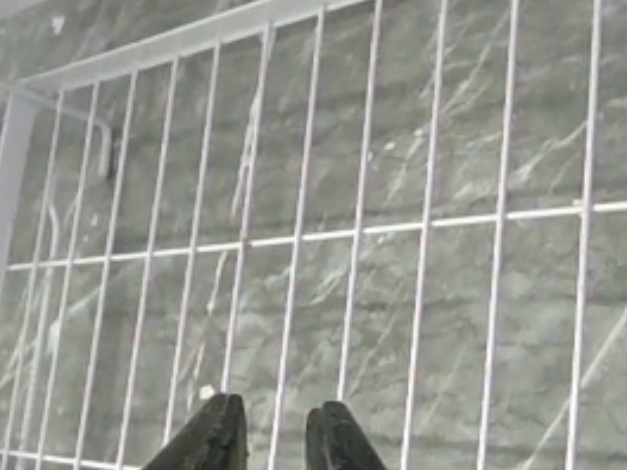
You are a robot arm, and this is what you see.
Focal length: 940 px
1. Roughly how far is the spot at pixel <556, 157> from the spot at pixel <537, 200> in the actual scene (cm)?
About 1.5 centimeters
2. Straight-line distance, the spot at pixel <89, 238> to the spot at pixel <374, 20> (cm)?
About 19.2 centimeters
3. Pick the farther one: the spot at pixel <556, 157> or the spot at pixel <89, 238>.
The spot at pixel <89, 238>
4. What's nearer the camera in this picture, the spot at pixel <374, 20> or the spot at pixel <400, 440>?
The spot at pixel <400, 440>
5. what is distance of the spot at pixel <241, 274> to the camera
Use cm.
About 39.8 centimeters
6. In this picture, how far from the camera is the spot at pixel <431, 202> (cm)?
About 34.2 centimeters
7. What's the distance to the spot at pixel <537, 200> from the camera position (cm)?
About 31.6 centimeters
